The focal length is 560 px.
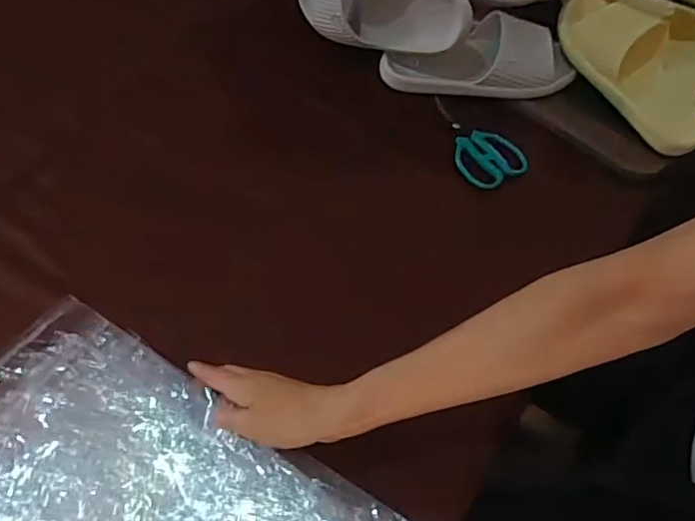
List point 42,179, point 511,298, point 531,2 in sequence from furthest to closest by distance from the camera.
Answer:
point 531,2, point 42,179, point 511,298

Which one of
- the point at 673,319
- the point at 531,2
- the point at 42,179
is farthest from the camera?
the point at 531,2

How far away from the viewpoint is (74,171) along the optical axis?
0.648m

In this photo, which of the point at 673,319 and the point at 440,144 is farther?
the point at 440,144

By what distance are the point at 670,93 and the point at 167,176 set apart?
0.672 m

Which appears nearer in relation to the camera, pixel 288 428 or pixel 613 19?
pixel 288 428

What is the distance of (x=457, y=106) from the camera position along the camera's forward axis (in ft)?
2.515

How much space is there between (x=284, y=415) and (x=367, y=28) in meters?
0.552

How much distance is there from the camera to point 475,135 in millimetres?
739

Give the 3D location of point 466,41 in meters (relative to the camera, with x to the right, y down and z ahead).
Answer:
(0.160, -0.294, 0.767)

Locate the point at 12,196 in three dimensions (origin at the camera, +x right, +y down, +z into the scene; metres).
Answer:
(-0.374, -0.071, 0.635)

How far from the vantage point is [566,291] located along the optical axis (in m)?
0.379

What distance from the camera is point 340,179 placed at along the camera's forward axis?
72.9cm

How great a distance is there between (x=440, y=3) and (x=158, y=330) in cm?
51.9

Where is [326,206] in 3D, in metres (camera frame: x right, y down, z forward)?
(-0.027, -0.067, 0.702)

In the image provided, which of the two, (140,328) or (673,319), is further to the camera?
(140,328)

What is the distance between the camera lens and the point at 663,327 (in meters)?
0.361

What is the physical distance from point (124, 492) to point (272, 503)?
125 mm

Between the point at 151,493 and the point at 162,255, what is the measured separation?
0.238 m

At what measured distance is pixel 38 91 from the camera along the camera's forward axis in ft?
2.292

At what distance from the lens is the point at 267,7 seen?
2.637ft

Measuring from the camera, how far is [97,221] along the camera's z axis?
0.619 metres

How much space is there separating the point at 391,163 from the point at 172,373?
15.55 inches
